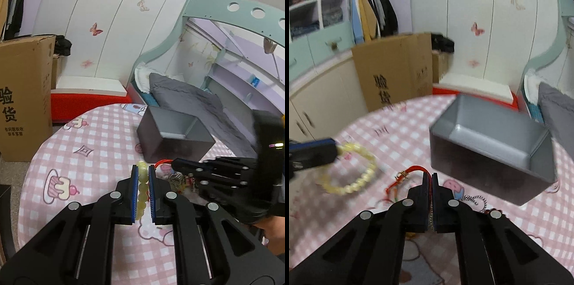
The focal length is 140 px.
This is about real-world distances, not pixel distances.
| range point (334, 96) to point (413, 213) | 92.5 centimeters |
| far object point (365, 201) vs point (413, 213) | point (365, 201) |
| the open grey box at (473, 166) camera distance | 13.1 centimeters |
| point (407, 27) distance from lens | 93.4 centimeters |
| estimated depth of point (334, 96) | 67.5 centimeters |
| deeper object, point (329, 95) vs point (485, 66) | point (485, 66) |
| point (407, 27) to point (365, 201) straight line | 142.1 centimeters |
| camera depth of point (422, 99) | 29.1 centimeters |
